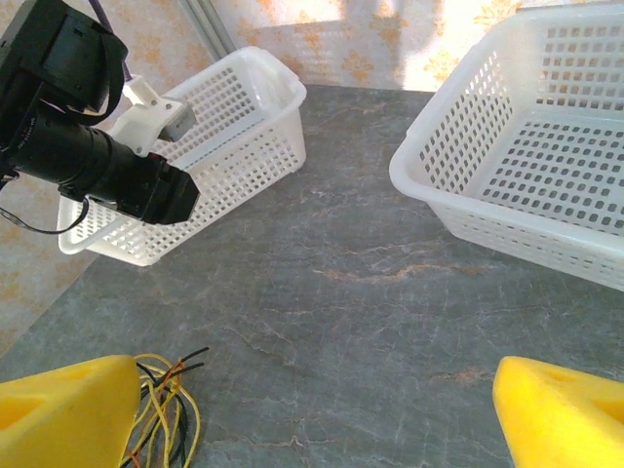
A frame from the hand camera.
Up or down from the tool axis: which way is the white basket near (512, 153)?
down

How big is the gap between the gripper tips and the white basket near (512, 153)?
~406 millimetres

